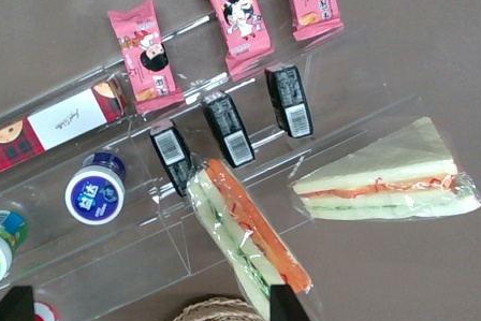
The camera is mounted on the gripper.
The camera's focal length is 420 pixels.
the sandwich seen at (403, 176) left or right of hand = right
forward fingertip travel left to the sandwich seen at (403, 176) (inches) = 7.6
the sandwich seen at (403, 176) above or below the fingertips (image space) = above
